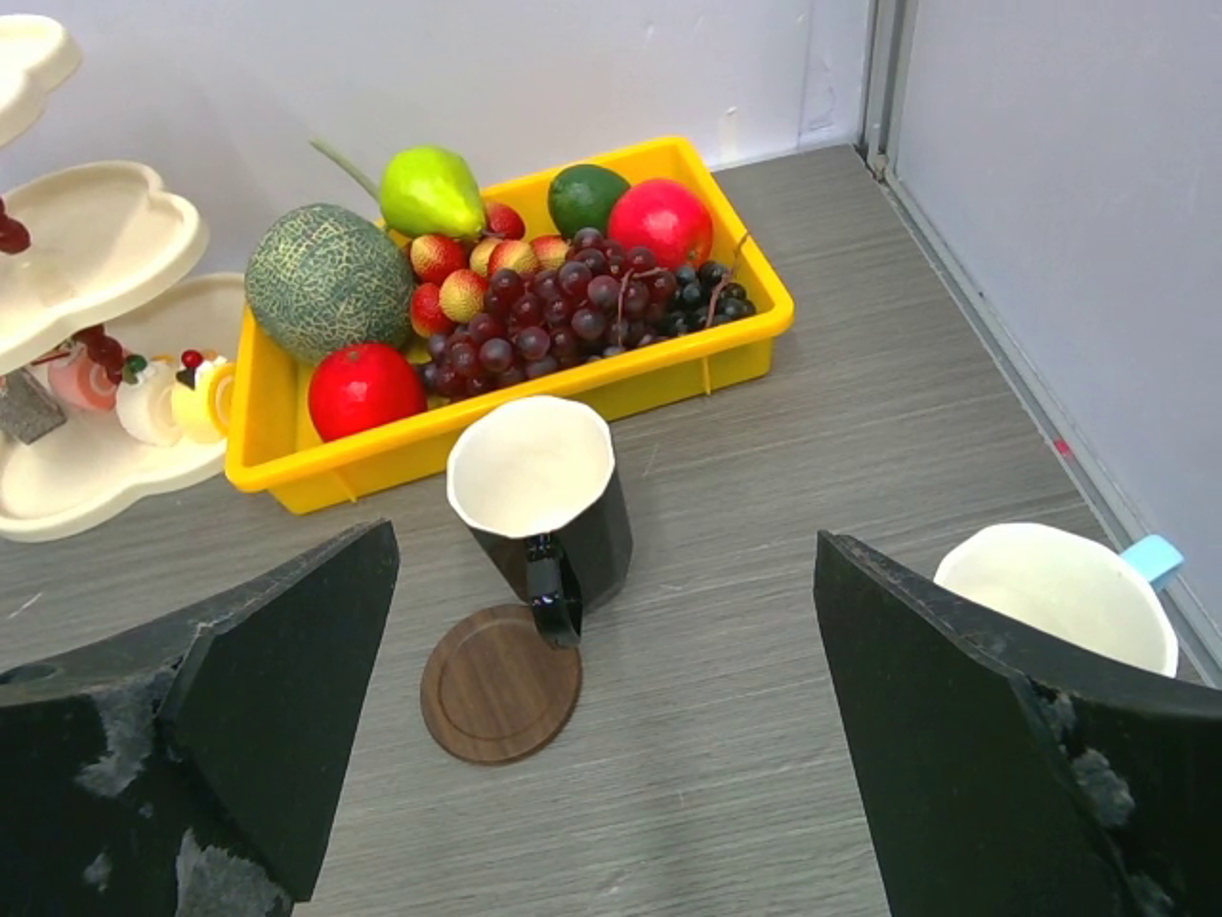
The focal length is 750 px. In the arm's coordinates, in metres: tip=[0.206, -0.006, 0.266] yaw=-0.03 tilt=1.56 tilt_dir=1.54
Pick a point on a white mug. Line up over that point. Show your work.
White mug: pixel (1045, 577)
Going straight down, the gripper lands at: (710, 841)
Error right in the picture ~ 0.149 m
Error up in the picture ~ 0.072 m
Picture right, in the arm's axes = (cos(yaw), sin(yaw)) = (cos(-0.03), sin(-0.03)) = (1.000, -0.030)
Picture up, in the arm's axes = (-sin(yaw), cos(yaw)) = (0.030, 1.000)
Move = error right * picture right + error up * picture up = 0.149 * (1.000, -0.030) + 0.072 * (0.030, 1.000) = (0.151, 0.068) m
Target = tip + move = (0.206, -0.006) + (0.151, 0.068) = (0.357, 0.062) m
Distance to move = sqrt(0.151**2 + 0.068**2) = 0.166 m
Lined up before the move (within 0.02 m)? 0.166 >= 0.02, so no
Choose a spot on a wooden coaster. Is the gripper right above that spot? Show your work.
Wooden coaster: pixel (499, 692)
Going straight down, the gripper lands at: (710, 841)
Error right in the picture ~ -0.106 m
Error up in the picture ~ 0.075 m
Picture right, in the arm's axes = (cos(yaw), sin(yaw)) = (cos(-0.03), sin(-0.03)) = (1.000, -0.030)
Picture up, in the arm's axes = (-sin(yaw), cos(yaw)) = (0.030, 1.000)
Move = error right * picture right + error up * picture up = -0.106 * (1.000, -0.030) + 0.075 * (0.030, 1.000) = (-0.104, 0.078) m
Target = tip + move = (0.206, -0.006) + (-0.104, 0.078) = (0.102, 0.072) m
Distance to move = sqrt((-0.104)**2 + 0.078**2) = 0.130 m
Lined up (within 0.02 m)? 0.130 >= 0.02, so no
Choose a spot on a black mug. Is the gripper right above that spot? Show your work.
Black mug: pixel (531, 478)
Going straight down, the gripper lands at: (710, 841)
Error right in the picture ~ -0.071 m
Error up in the picture ~ 0.150 m
Picture right, in the arm's axes = (cos(yaw), sin(yaw)) = (cos(-0.03), sin(-0.03)) = (1.000, -0.030)
Picture up, in the arm's axes = (-sin(yaw), cos(yaw)) = (0.030, 1.000)
Move = error right * picture right + error up * picture up = -0.071 * (1.000, -0.030) + 0.150 * (0.030, 1.000) = (-0.066, 0.152) m
Target = tip + move = (0.206, -0.006) + (-0.066, 0.152) = (0.140, 0.146) m
Distance to move = sqrt((-0.066)**2 + 0.152**2) = 0.166 m
Lined up (within 0.02 m)? 0.166 >= 0.02, so no
